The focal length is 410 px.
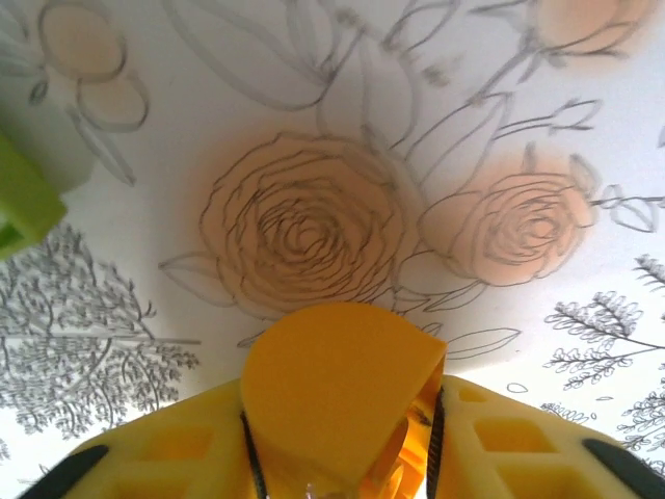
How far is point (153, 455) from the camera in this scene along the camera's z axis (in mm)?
67

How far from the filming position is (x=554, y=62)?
62 millimetres

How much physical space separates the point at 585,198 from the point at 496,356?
43mm

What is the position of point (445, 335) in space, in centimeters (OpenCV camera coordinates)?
(2.5, 1.9, 9.3)

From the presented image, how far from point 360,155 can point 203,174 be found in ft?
0.085

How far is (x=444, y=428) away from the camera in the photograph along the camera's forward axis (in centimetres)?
7.0

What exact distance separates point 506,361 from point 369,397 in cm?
4.7

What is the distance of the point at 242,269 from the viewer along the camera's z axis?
77 millimetres

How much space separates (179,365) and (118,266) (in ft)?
0.092

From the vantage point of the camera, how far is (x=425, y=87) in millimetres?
62

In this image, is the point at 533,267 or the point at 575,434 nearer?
the point at 575,434

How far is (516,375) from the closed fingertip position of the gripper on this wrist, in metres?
0.046

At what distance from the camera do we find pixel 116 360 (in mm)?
87

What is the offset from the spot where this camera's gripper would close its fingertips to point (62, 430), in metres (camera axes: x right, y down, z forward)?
(-0.069, 0.010, 0.005)

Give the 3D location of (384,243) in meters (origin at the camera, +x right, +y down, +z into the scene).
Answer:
(0.009, -0.001, 0.077)

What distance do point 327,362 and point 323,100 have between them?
0.045 meters

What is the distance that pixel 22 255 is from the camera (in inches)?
2.79

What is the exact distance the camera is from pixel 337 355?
0.075 m

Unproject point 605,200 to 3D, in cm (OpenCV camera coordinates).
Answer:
(5.2, -1.0, 7.7)

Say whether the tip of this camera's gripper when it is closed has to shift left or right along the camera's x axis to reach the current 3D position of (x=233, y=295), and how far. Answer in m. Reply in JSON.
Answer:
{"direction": "left", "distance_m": 0.022}

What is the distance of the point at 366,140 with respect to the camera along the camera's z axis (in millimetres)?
66

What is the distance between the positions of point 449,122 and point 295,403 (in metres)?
0.054

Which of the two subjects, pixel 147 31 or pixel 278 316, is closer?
pixel 147 31

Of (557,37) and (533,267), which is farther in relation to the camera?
(533,267)
